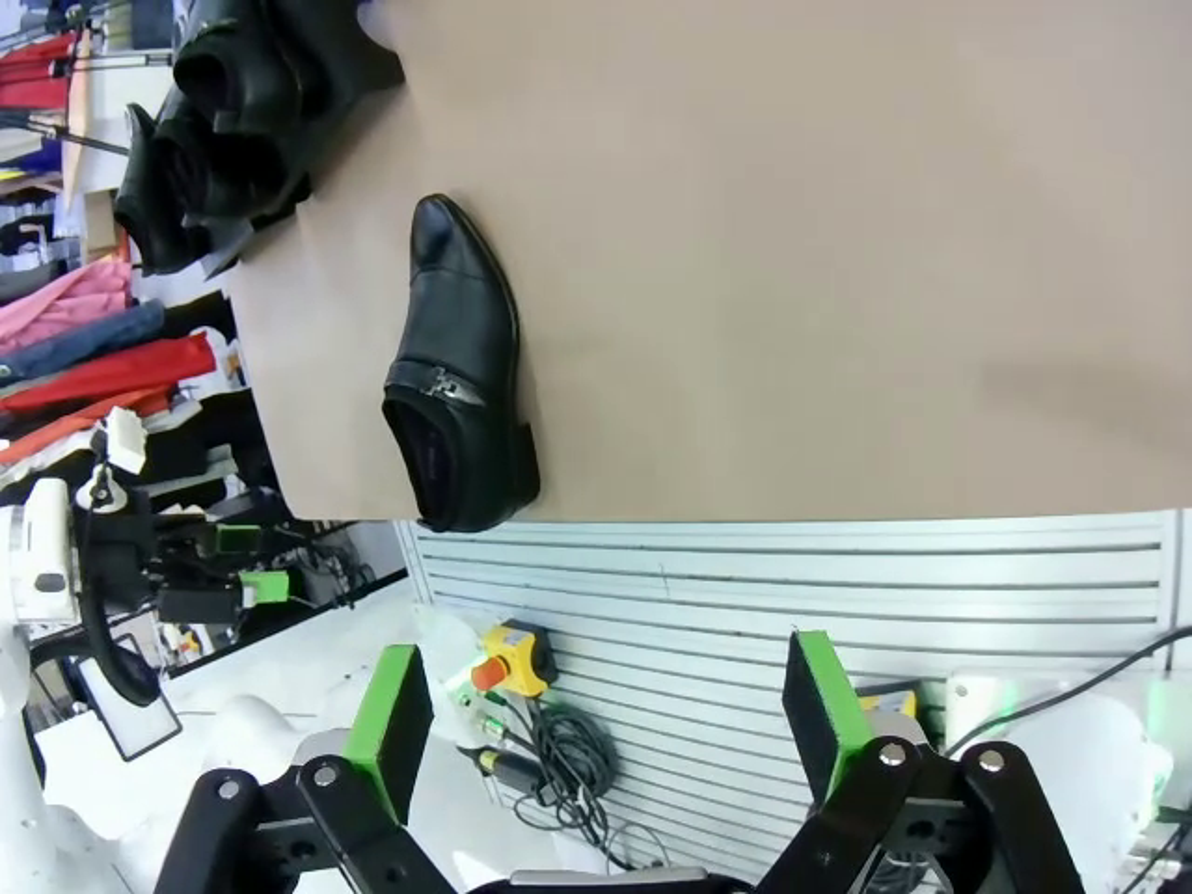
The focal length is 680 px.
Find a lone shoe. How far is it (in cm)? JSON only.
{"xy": [457, 401], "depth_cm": 49.4}
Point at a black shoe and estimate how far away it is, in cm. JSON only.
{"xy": [233, 103], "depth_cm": 46.7}
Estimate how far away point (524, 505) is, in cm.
55.7
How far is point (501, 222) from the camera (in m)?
0.505
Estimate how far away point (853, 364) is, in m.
0.360
